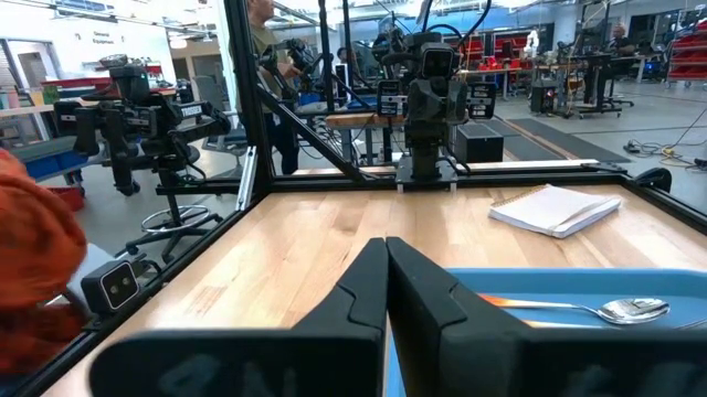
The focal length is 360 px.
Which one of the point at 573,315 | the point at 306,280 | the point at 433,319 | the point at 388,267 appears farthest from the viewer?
the point at 306,280

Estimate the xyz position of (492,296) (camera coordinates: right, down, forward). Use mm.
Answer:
(155, 112, 399)

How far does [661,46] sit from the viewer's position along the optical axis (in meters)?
4.334

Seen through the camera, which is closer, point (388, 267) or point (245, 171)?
point (388, 267)

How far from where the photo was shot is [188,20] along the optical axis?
4.624m

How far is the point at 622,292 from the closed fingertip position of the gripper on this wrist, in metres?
0.390

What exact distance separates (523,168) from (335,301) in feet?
2.564

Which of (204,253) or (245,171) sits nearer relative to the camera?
(204,253)

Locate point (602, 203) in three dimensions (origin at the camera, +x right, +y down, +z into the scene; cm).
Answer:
(39.3, 1.3, 56.2)

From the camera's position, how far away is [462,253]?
1.613 ft

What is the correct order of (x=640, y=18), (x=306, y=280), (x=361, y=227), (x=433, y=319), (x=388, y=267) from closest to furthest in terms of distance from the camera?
1. (x=433, y=319)
2. (x=388, y=267)
3. (x=306, y=280)
4. (x=361, y=227)
5. (x=640, y=18)

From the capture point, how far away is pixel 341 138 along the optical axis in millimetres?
2002

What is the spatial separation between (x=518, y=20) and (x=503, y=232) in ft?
16.656

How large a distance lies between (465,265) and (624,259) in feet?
0.627

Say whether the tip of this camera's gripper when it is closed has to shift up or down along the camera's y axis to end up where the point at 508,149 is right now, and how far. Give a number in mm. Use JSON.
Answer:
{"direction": "up", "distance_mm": 458}

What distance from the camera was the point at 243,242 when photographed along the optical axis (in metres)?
0.586

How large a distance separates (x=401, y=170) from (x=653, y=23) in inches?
211.92

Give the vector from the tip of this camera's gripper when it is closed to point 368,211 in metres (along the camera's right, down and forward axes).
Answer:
(0.018, 0.010, 0.552)

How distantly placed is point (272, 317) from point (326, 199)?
371 millimetres

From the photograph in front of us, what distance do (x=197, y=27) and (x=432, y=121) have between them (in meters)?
4.983

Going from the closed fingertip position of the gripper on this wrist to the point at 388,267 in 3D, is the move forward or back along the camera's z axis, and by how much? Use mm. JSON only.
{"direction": "back", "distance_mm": 24}

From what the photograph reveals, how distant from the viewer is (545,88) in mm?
4672

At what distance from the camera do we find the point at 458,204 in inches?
25.59

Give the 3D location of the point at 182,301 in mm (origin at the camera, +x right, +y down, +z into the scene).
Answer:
(-209, 131, 440)

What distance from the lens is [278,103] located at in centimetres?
74.2

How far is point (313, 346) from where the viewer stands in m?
0.034

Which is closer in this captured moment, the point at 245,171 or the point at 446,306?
the point at 446,306
